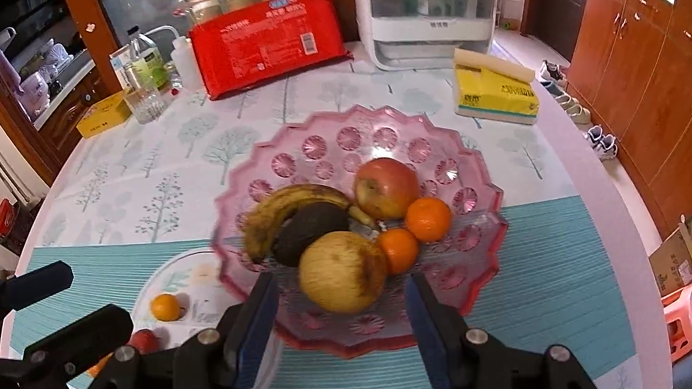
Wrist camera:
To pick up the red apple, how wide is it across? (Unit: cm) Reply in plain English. 6.5 cm, roughly.
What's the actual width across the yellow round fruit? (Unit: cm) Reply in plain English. Close to 7.2 cm.
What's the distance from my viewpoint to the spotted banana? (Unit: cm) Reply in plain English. Roughly 29.3 cm.
